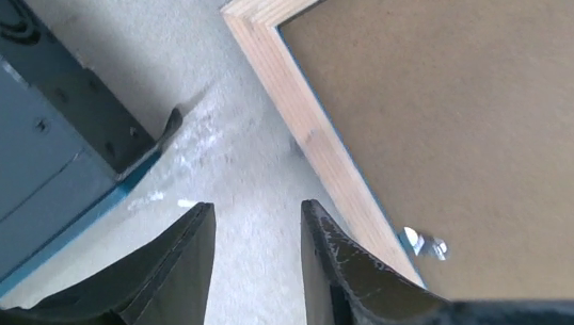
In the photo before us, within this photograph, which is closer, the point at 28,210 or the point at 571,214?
the point at 28,210

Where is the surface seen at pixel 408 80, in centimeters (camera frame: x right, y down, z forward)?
(4.6, -3.1, 17.3)

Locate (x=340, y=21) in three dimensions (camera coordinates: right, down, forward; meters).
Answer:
(0.020, -0.052, 0.166)

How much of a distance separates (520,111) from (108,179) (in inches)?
6.07

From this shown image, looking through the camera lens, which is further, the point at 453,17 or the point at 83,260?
the point at 83,260

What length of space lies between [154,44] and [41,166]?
2.47 inches

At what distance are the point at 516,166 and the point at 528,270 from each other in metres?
0.048

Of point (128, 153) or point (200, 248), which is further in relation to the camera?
point (128, 153)

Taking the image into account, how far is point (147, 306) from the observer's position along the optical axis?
7.1cm

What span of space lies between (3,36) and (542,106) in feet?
0.642

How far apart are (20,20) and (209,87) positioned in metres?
0.072

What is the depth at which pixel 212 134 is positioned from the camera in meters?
0.190

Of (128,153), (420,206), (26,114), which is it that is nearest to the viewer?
(26,114)

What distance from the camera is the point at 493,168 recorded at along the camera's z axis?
185mm

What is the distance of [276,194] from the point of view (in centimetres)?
19.8

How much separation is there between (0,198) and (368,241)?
0.133 meters

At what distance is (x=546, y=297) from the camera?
0.650ft

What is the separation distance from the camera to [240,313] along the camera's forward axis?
218 mm

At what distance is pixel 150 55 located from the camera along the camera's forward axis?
17.9 cm

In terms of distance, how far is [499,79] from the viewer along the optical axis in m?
0.174

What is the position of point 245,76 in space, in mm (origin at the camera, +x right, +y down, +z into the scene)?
(-17, -35, 182)

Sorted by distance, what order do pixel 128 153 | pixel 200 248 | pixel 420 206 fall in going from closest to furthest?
1. pixel 200 248
2. pixel 128 153
3. pixel 420 206

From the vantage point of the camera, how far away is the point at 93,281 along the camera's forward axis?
8.4cm
